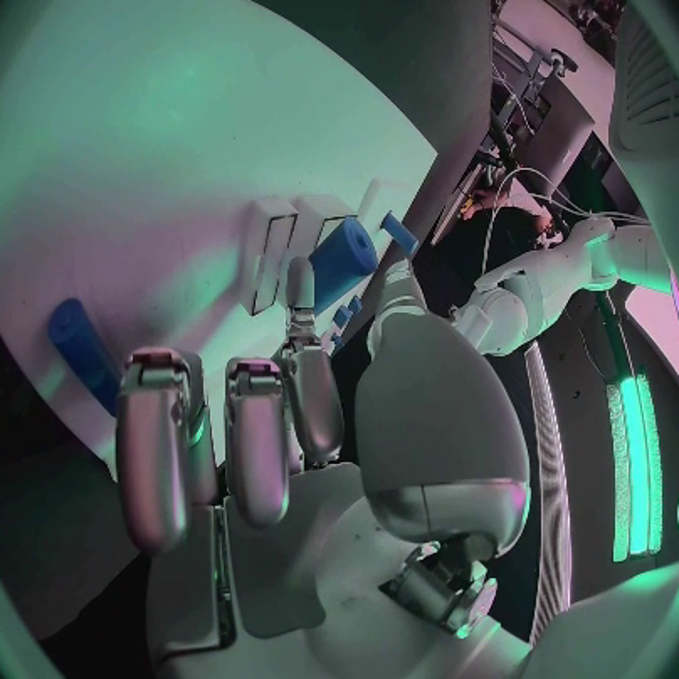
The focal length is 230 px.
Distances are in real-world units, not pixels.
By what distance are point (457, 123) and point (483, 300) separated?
215 mm

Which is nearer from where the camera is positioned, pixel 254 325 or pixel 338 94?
pixel 338 94

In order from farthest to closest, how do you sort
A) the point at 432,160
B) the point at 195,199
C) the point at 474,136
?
the point at 474,136 > the point at 432,160 > the point at 195,199

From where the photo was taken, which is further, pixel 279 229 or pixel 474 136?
pixel 474 136

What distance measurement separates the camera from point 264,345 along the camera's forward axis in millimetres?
198

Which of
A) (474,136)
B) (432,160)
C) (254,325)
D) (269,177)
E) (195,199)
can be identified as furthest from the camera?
(474,136)

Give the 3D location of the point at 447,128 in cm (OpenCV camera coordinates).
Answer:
(14.3, -22.3, 22.8)

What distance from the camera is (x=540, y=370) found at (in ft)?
7.079

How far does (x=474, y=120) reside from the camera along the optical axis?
293 mm

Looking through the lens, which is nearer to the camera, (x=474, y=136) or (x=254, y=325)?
(x=254, y=325)

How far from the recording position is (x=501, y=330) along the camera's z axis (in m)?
0.277

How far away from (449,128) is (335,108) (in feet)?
0.807

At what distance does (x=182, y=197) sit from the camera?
64mm

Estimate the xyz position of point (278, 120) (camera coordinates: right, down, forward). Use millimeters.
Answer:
(-25, -73, 75)

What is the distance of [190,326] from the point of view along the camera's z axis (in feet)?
0.347

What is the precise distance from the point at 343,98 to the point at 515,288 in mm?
351

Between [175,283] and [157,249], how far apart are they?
0.018 metres

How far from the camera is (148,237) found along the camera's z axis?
61mm

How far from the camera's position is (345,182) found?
0.142 m

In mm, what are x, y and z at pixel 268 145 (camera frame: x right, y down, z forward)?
(-30, -66, 80)

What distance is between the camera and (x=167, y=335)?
9.4cm

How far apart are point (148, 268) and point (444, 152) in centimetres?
37.6

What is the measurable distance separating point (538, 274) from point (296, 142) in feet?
1.279
